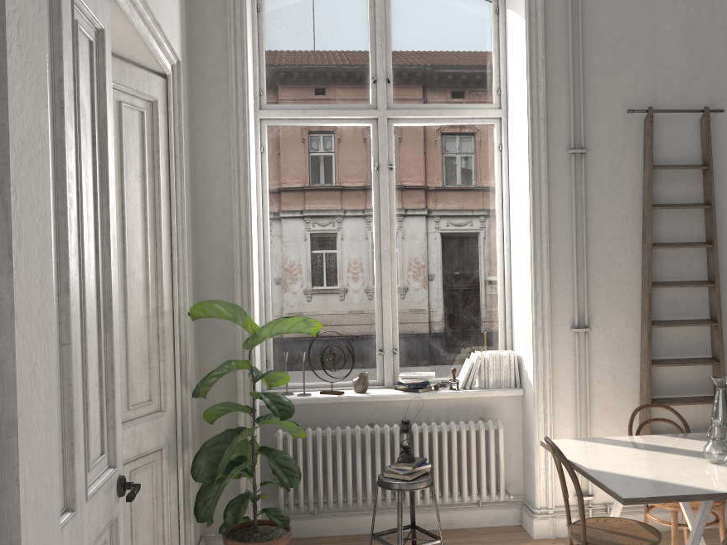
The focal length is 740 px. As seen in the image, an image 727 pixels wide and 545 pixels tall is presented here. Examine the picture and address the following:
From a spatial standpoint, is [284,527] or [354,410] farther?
[354,410]

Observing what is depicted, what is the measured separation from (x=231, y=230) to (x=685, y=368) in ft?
10.2

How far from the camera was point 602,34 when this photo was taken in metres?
4.81

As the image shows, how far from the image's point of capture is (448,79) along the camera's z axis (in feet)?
17.2

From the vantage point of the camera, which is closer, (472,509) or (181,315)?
(181,315)

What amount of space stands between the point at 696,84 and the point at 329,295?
9.32ft

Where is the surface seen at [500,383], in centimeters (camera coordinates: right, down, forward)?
(94, 77, 504)

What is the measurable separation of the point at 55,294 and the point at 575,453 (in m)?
2.78

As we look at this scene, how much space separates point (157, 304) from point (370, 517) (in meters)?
2.18

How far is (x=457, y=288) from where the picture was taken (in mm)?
5241

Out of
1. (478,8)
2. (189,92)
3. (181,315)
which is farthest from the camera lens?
(478,8)

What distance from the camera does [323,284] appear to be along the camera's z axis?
16.9 ft

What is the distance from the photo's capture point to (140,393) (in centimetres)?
363

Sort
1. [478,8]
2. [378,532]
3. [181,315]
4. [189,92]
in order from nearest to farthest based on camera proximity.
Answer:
[181,315] < [189,92] < [378,532] < [478,8]

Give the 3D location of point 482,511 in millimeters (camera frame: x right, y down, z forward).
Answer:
(816, 1635, 4992)

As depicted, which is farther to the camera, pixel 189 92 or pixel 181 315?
pixel 189 92

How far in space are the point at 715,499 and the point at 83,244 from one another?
2.73 metres

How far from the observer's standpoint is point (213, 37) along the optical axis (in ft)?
15.1

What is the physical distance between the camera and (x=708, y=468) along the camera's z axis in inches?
138

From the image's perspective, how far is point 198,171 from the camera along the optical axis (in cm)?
460

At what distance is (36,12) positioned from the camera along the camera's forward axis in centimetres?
196

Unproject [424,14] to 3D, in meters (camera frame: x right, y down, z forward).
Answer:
(0.44, -1.83, 5.23)

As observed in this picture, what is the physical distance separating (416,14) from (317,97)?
36.3 inches
